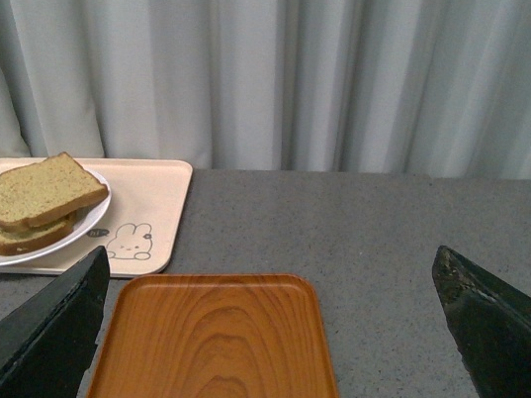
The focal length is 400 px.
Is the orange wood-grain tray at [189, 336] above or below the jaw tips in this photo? In the photo, the orange wood-grain tray at [189, 336] is below the jaw tips.
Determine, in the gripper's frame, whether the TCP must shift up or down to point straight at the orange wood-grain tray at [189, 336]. You'd move down.
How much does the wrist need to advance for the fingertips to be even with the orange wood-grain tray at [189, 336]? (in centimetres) I'd say 18.3 centimetres.
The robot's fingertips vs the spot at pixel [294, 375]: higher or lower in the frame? In the frame, the robot's fingertips appear higher than the spot at pixel [294, 375].
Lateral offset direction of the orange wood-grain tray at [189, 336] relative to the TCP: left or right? Left.
